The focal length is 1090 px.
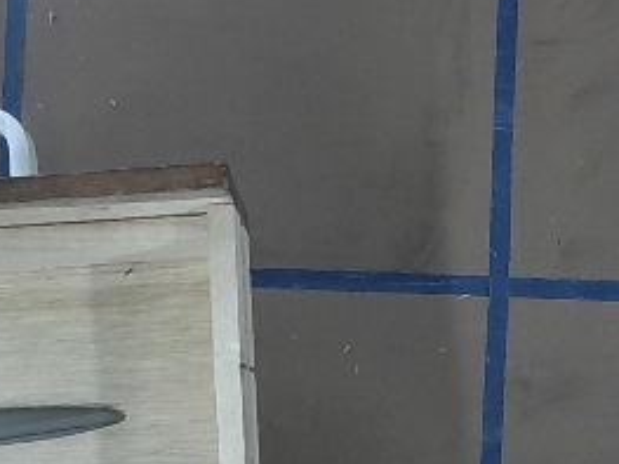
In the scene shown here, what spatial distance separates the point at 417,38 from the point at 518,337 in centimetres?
15.5

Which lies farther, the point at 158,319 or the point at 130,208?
the point at 158,319

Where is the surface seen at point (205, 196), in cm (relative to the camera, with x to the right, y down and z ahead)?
(-3.5, -1.2, 37.2)

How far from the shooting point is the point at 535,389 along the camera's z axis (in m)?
0.529

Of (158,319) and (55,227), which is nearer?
(55,227)

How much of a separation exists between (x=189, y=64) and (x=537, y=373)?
0.751 feet

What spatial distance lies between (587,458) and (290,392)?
148 mm

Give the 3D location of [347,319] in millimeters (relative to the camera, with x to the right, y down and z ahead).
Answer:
(18, 43, 535)

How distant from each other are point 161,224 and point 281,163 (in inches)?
6.38

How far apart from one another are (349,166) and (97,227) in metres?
0.183

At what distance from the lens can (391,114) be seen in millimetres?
542

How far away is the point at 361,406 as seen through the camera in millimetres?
531

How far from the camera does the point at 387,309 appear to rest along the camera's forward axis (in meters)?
0.535

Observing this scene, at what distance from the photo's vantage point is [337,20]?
547mm

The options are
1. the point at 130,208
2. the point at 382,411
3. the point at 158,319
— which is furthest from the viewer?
the point at 382,411

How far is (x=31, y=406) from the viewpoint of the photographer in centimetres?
41.6

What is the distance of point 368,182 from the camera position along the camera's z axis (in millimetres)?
540

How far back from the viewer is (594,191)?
536 mm

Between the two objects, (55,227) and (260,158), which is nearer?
(55,227)

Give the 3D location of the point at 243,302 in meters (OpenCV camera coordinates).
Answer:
(-0.023, 0.025, 0.388)

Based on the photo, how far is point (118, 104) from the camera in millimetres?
548

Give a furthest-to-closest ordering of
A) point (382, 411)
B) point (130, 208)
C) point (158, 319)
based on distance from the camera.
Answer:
point (382, 411) > point (158, 319) > point (130, 208)
